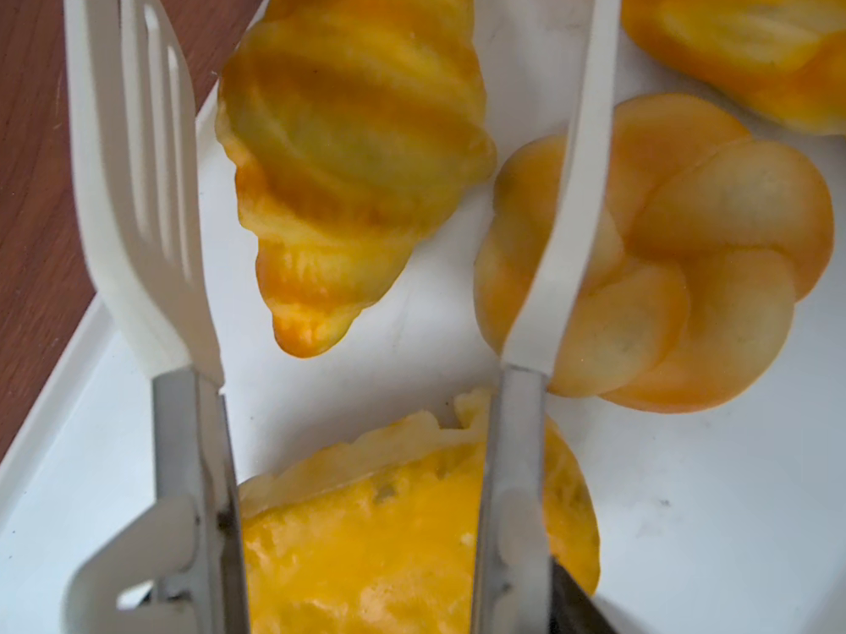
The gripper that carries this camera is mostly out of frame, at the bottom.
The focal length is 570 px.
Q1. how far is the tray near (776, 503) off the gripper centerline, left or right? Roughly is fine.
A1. right by 140 millimetres

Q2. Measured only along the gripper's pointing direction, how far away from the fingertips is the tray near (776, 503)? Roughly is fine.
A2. 82 millimetres

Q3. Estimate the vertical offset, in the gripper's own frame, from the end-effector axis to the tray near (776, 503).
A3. down by 65 millimetres

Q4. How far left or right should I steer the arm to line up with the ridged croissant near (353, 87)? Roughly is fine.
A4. left by 5 millimetres

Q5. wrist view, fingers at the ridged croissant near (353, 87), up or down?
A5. up

